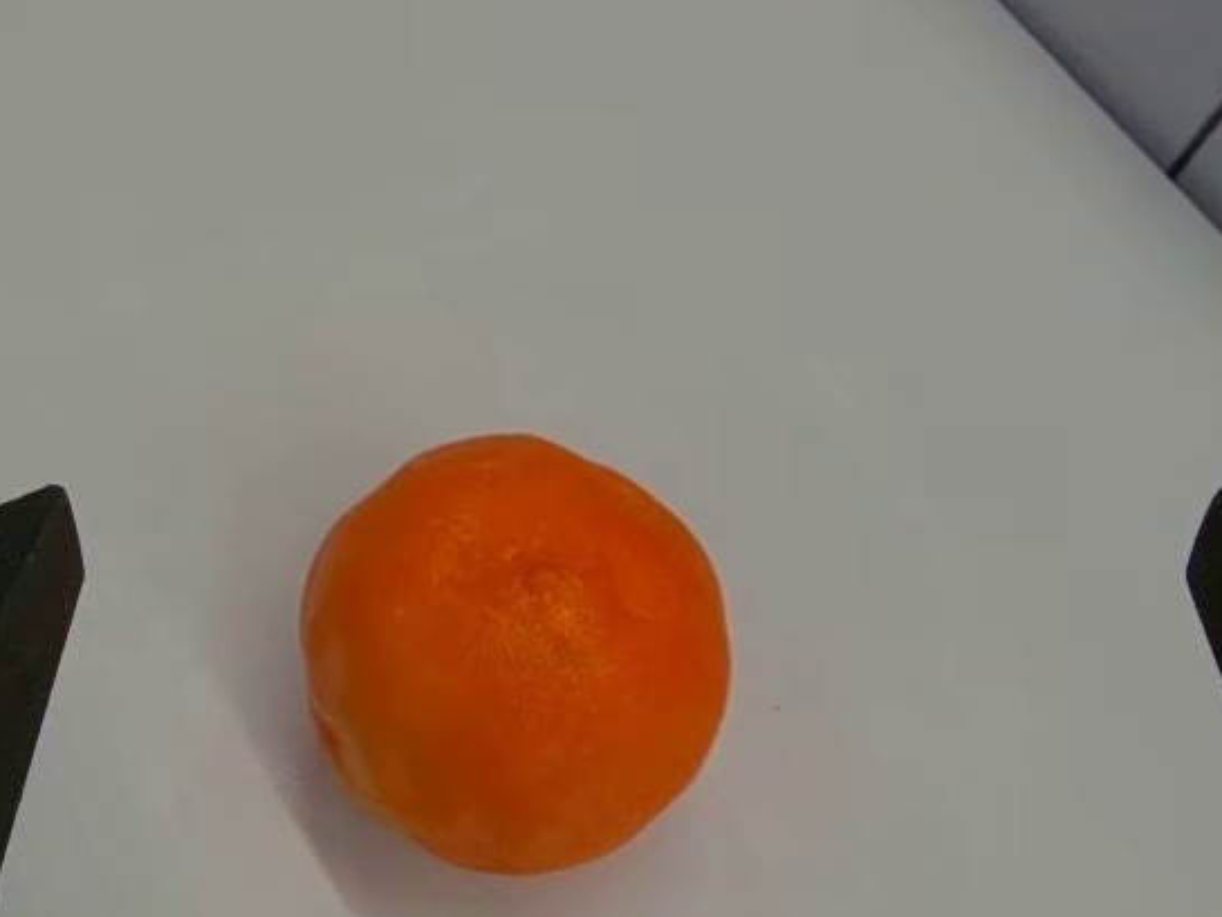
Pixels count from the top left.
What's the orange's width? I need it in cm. 7.5 cm
